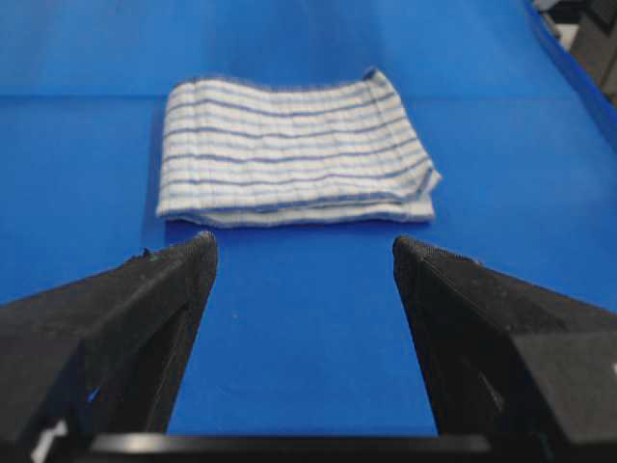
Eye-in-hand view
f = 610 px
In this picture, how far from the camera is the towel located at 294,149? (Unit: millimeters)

439

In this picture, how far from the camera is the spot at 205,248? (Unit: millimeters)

153

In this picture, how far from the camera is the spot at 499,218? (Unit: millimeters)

414

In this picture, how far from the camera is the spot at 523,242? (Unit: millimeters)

399

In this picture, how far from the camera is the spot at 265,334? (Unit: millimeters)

336

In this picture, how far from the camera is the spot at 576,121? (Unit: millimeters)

501

